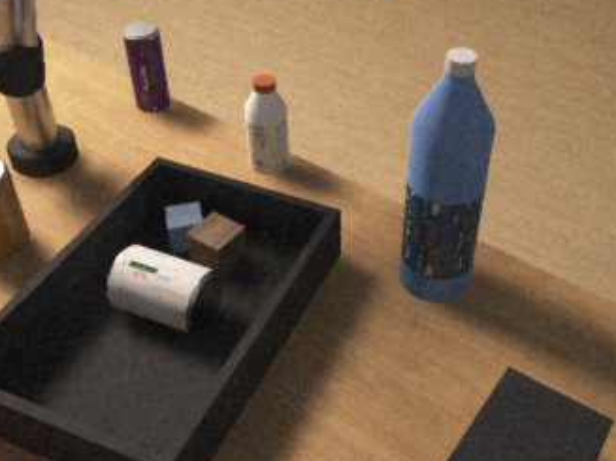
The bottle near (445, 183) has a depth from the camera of 80.3cm.
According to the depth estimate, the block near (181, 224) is 97.2cm from the camera.
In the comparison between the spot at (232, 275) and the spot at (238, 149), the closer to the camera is the spot at (232, 275).
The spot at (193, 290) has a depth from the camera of 85.1cm.
